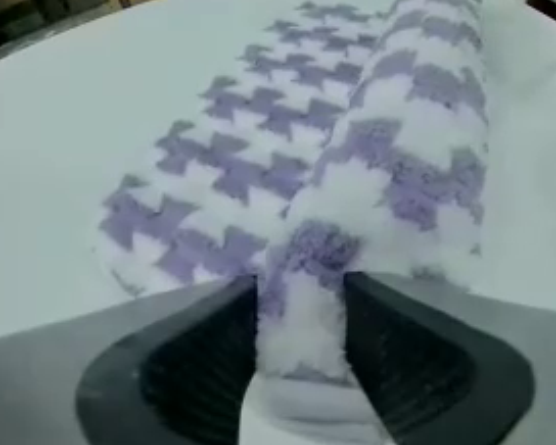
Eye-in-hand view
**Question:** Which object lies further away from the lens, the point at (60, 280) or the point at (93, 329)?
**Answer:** the point at (60, 280)

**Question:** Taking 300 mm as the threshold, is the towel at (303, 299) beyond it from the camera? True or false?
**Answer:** false

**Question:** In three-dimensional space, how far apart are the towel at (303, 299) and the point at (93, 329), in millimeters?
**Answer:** around 69 mm

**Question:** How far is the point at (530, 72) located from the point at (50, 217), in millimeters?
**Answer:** around 442 mm

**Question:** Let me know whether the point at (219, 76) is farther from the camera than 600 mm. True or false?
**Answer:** false

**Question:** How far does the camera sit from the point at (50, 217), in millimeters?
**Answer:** around 213 mm

